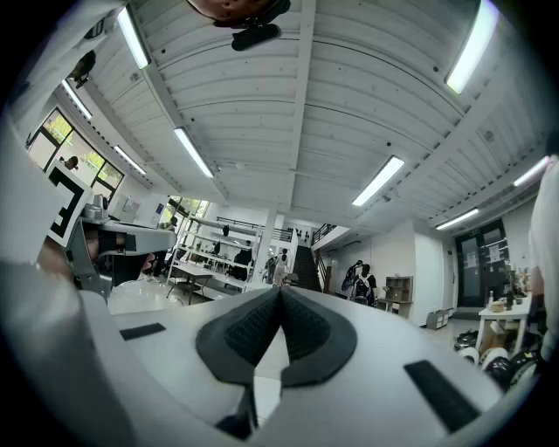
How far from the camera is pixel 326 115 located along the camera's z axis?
1.337 m

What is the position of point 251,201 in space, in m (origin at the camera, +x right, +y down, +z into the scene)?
(-0.889, -0.595, 3.725)

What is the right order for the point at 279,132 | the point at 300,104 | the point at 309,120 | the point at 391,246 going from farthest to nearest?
the point at 391,246, the point at 279,132, the point at 309,120, the point at 300,104

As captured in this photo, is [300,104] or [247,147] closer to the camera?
[300,104]

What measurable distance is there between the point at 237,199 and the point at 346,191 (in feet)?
9.625

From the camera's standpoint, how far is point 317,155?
1.976m

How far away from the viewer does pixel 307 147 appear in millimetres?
1868

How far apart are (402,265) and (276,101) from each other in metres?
4.316

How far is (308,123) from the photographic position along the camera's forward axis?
1.499 meters

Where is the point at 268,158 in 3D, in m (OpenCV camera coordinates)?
(-0.238, -1.133, 2.217)

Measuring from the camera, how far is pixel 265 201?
3.705m

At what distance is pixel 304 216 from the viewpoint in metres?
3.635

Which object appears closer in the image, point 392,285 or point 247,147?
point 247,147

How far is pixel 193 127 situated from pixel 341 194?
3.167 m

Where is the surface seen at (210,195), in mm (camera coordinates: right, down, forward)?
(-2263, -825, 3874)

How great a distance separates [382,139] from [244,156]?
226.0 cm

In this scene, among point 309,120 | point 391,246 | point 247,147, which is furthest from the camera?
point 391,246

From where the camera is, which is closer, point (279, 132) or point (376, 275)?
point (279, 132)

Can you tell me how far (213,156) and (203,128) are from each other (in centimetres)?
66.9

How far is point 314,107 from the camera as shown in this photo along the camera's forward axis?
1.279 meters

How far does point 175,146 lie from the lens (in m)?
2.124

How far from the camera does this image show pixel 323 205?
10.951 ft

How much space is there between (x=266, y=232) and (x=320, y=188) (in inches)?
68.17
